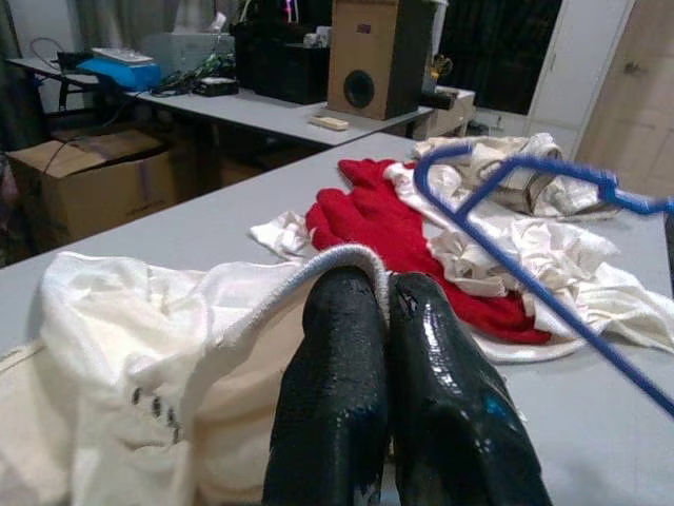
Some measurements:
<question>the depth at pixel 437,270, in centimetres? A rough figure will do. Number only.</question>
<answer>51</answer>
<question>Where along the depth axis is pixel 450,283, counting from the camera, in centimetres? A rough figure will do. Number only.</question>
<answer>50</answer>
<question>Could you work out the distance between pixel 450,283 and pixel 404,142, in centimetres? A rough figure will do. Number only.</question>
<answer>70</answer>
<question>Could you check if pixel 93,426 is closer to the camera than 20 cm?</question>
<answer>no</answer>
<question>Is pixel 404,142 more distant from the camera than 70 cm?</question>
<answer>yes</answer>
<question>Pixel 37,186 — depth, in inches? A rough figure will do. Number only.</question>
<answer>47</answer>
